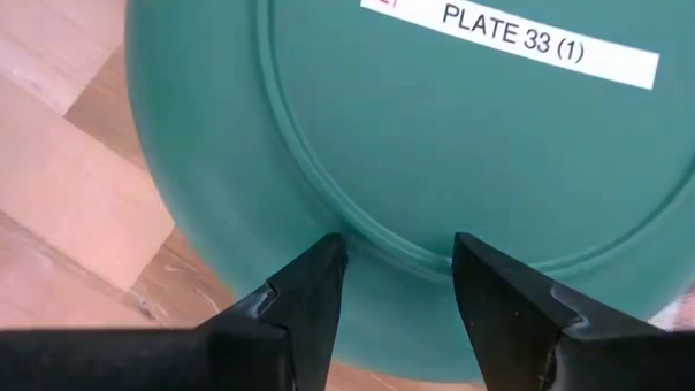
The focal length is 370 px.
Input: Estimate the straight-line distance from the gripper tips to the teal plate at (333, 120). [centimeters]
Output: about 4.8 cm
